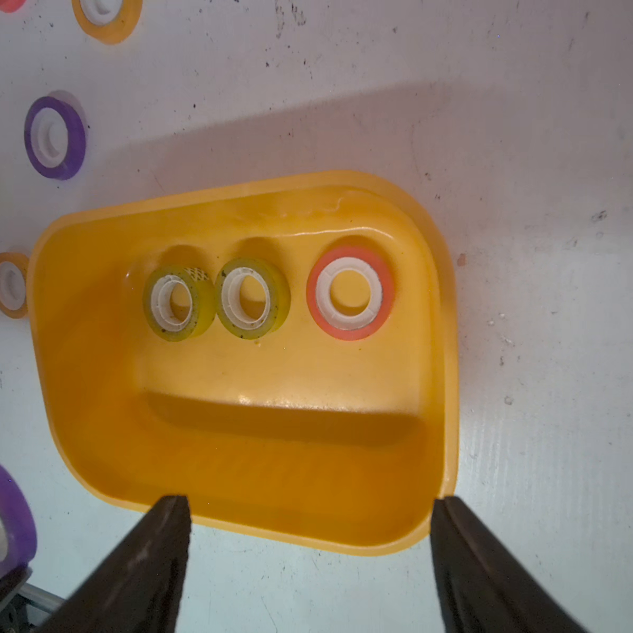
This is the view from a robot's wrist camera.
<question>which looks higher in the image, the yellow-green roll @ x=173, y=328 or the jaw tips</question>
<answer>the yellow-green roll @ x=173, y=328</answer>
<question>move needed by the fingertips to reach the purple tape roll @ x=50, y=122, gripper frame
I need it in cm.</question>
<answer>left by 20.8 centimeters, up by 9.1 centimeters, forward by 23.8 centimeters</answer>
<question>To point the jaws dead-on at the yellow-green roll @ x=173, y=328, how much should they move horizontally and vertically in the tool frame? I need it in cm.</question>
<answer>left by 10.3 centimeters, down by 2.8 centimeters</answer>
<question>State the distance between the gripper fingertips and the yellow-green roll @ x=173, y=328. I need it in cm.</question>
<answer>18.5 centimeters</answer>
